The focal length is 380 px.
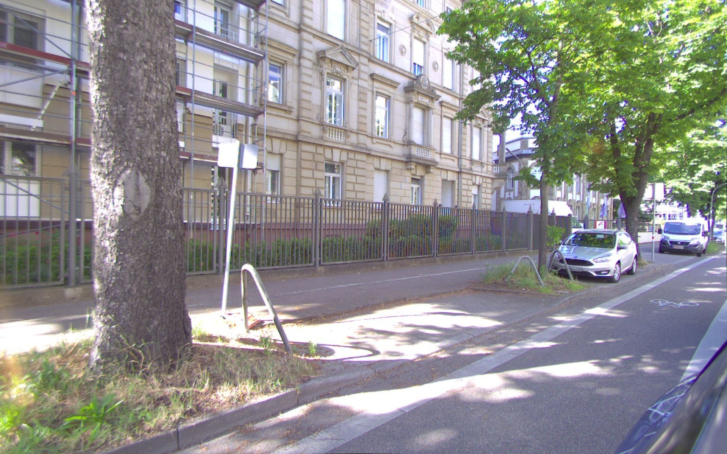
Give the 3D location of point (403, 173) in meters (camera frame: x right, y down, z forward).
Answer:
(2.45, -2.62, 20.76)

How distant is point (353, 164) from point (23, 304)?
45.3ft

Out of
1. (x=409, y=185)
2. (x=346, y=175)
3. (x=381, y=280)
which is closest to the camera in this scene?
(x=381, y=280)

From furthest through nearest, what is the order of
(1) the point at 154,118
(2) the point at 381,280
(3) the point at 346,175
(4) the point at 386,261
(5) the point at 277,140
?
(3) the point at 346,175 → (5) the point at 277,140 → (4) the point at 386,261 → (2) the point at 381,280 → (1) the point at 154,118

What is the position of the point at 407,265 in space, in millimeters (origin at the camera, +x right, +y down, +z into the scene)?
(1549, 1292, 11942)

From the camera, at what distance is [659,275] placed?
1205 cm

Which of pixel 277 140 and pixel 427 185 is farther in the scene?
pixel 427 185

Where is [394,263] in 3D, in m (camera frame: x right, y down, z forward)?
(1.11, 1.20, 11.57)

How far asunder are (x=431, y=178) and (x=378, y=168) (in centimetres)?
435

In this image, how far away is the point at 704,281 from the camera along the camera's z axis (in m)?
10.7

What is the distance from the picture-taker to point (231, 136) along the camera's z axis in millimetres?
14316

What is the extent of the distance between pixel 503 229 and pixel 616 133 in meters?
6.21

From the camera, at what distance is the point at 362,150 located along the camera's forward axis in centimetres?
1832

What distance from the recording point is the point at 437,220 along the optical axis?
13.2 metres

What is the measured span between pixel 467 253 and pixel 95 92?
523 inches

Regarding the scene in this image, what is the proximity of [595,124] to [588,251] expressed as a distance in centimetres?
627

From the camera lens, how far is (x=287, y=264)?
9.20m

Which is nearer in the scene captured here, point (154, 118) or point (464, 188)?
point (154, 118)

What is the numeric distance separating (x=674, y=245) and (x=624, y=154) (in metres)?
8.71

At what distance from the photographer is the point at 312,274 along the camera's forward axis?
9.48 meters

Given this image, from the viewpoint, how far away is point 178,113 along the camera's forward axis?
10.9ft

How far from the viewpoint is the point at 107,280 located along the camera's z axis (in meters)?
2.94

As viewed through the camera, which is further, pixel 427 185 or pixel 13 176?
pixel 427 185
